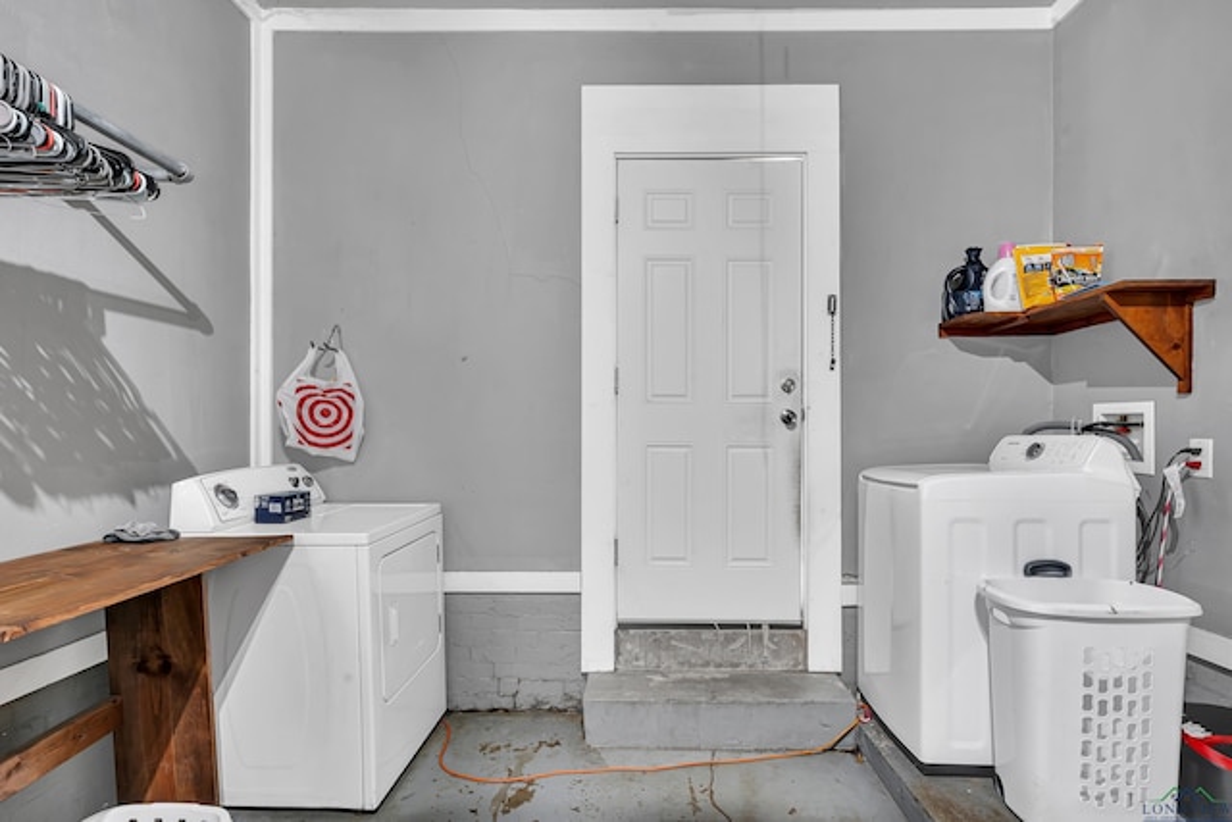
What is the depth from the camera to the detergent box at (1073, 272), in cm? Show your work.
Edge pixels: (1066, 245), (1065, 297)
Real size across the line of sight ≈ 16.4 cm
Size in the image = √((1066 - 1065)² + (297 - 245)²) = 52 px
Focal length ≈ 660 px
Depth = focal length · real size / size in the image = 660 · 16.4 / 52 = 208.2 cm
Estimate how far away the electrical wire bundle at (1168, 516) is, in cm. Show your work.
Edge pixels: (1183, 447), (1142, 583)
Real size across the line of sight ≈ 40.8 cm
Size in the image = √((1183 - 1142)² + (583 - 447)²) = 142 px
Depth = focal length · real size / size in the image = 660 · 40.8 / 142 = 189.6 cm
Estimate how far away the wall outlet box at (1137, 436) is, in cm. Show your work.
Edge pixels: (1137, 400), (1137, 473)
Real size across the line of sight ≈ 22.4 cm
Size in the image = 473 - 400 = 73 px
Depth = focal length · real size / size in the image = 660 · 22.4 / 73 = 202.5 cm
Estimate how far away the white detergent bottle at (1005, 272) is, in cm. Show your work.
Edge pixels: (1004, 242), (1012, 312)
Real size across the line of sight ≈ 23.4 cm
Size in the image = √((1012 - 1004)² + (312 - 242)²) = 70 px
Depth = focal length · real size / size in the image = 660 · 23.4 / 70 = 220.6 cm
